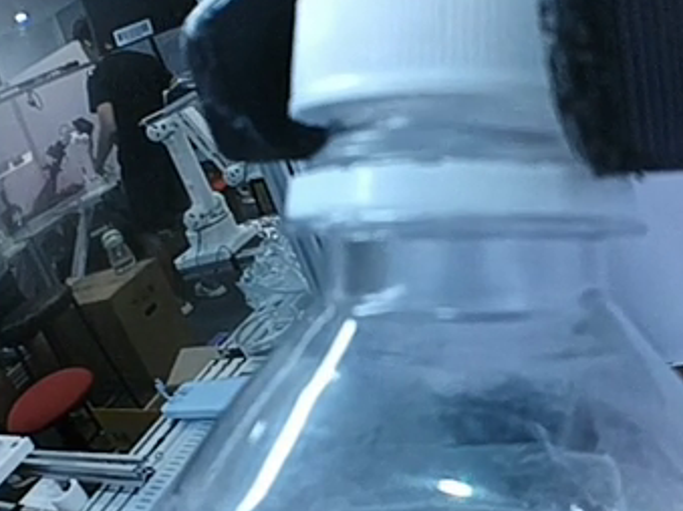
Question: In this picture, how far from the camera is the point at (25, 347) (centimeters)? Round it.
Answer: 254

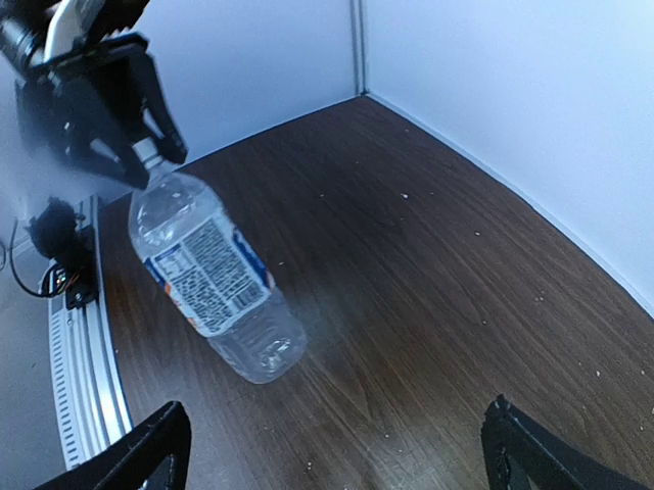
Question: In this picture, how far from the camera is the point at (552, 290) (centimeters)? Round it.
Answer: 43

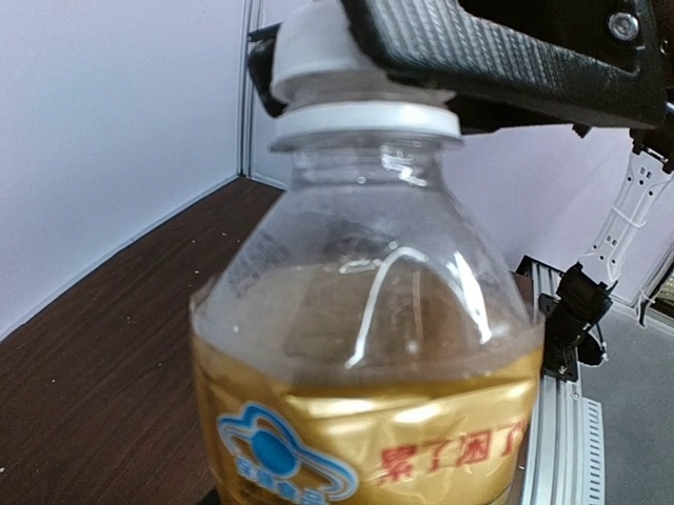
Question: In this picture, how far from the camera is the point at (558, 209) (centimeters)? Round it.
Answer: 63

